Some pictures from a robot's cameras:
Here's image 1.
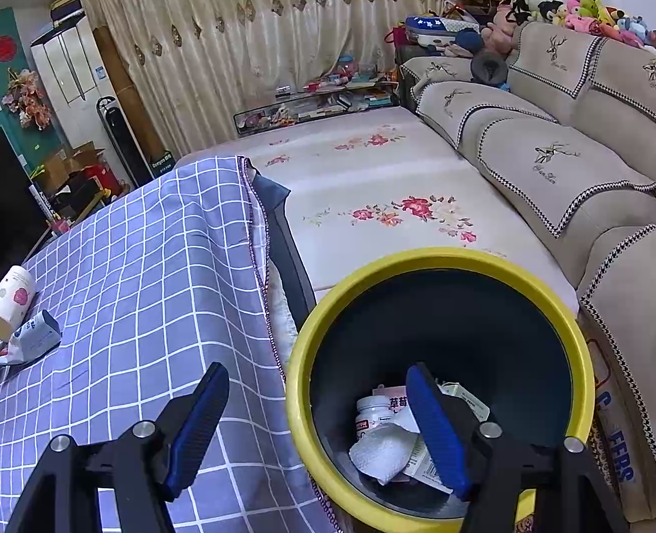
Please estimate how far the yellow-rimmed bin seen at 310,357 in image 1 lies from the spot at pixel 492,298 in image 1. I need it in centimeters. 16.9 cm
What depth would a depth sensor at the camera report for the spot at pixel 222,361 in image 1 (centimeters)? 17.5 cm
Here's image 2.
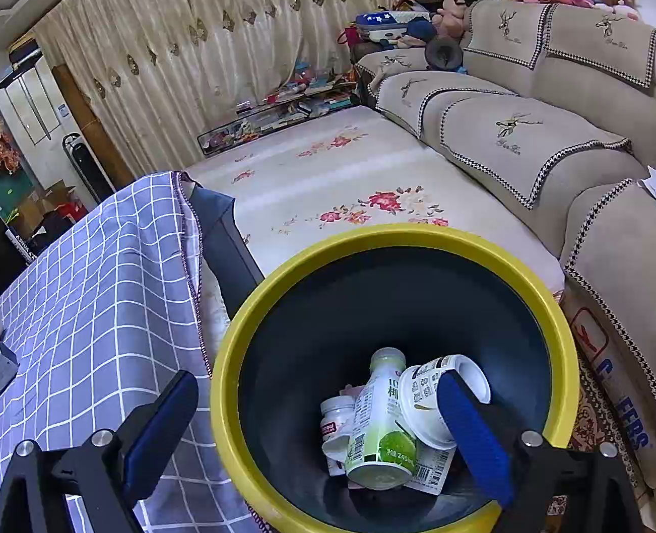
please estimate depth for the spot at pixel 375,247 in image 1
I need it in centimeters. 96.8 cm
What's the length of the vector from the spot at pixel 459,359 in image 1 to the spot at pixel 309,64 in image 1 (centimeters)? 257.2 cm
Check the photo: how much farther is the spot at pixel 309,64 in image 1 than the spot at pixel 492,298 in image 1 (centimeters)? 190.6 cm
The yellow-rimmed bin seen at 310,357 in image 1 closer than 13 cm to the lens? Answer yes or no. no
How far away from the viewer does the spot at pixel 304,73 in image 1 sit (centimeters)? 220.4 cm
